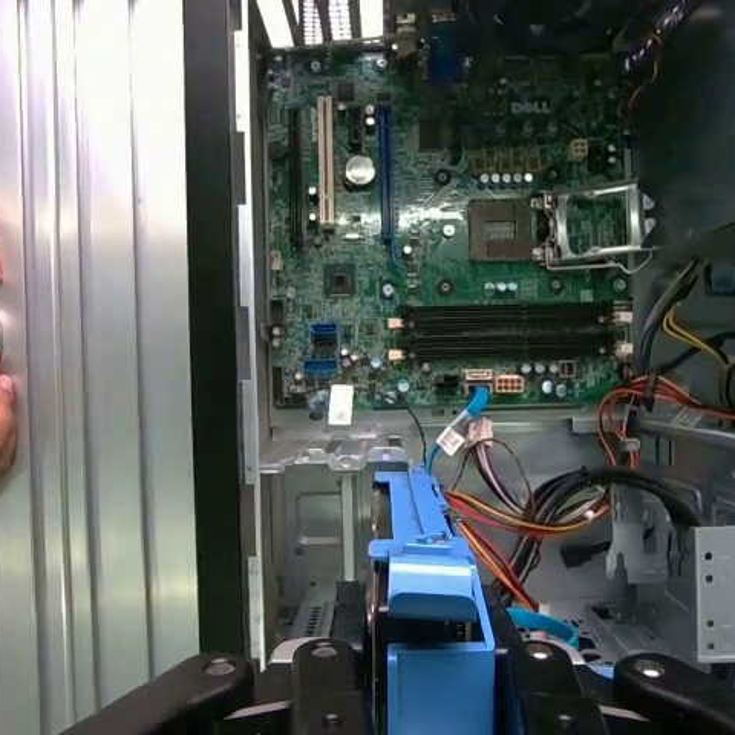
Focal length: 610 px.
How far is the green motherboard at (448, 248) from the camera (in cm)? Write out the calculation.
True span ≈ 21.7 cm
Edge pixels: (448, 84), (448, 403)
Apparent span = 403 - 84 = 319 px
Distance from the camera = focal length · true span / apparent span = 610 · 21.7 / 319 = 41.5 cm
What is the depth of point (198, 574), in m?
0.26
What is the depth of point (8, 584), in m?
0.43
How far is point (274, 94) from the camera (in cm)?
41.0
